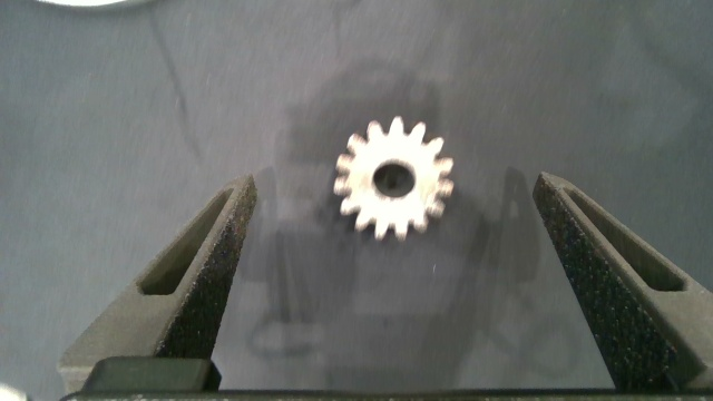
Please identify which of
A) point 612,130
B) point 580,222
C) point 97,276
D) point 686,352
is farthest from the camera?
point 97,276

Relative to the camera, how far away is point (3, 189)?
0.516ft

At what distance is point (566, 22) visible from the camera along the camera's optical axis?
135 millimetres

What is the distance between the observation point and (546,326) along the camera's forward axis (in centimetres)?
16.5

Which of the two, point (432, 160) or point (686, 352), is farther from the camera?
point (432, 160)

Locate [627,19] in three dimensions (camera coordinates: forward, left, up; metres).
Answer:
(0.135, -0.100, 0.068)

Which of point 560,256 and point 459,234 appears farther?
point 459,234

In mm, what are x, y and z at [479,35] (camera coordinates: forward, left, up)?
(137, -45, 63)

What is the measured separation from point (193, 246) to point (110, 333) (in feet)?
0.10

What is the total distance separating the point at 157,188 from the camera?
15.6 cm

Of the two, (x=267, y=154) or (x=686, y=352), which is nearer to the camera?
(x=686, y=352)

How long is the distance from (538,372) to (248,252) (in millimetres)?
147

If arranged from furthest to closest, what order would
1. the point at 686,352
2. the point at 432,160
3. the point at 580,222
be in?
the point at 432,160 > the point at 580,222 > the point at 686,352

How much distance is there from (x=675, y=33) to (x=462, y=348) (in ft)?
0.50

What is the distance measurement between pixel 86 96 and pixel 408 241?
0.481 feet

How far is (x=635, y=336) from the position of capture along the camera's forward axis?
76mm

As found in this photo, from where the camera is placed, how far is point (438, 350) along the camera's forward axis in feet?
0.56

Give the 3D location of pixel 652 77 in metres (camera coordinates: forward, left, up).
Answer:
(0.139, -0.113, 0.048)

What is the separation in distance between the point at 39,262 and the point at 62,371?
0.454 ft

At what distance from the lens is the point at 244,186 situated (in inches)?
4.69

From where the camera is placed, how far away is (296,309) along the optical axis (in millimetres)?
167

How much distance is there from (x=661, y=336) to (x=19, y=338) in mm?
249

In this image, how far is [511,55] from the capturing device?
13.9 cm
